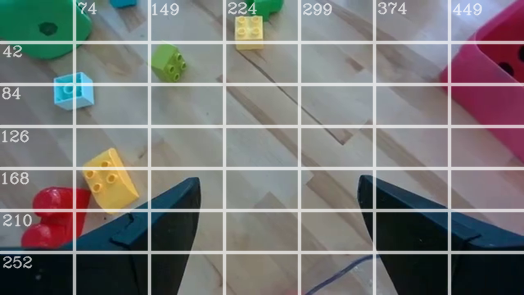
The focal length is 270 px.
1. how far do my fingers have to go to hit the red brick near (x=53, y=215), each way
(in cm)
left 20.1 / down 8.8 / forward 10.9
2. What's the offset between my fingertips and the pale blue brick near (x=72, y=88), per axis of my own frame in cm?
left 22.3 / up 1.2 / forward 20.4
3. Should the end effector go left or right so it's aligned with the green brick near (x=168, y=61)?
left
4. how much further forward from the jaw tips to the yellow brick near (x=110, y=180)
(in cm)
13.6
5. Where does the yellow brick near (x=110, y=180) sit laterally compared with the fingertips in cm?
left 15.9
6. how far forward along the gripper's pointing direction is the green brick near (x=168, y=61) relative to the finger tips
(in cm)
20.1
